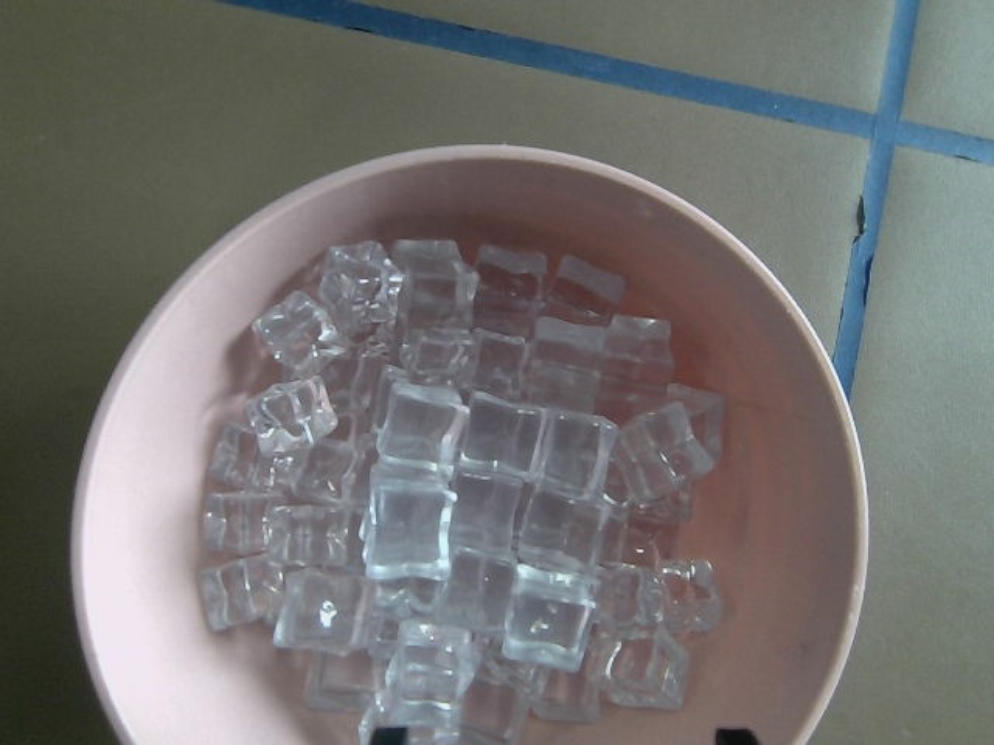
Question: Compute the norm of the vector from the ice @ (291, 415) to the pink bowl @ (778, 523).
Answer: 0.154 metres

Question: Jaw opening for the ice @ (291, 415)?
Answer: 0.024 metres

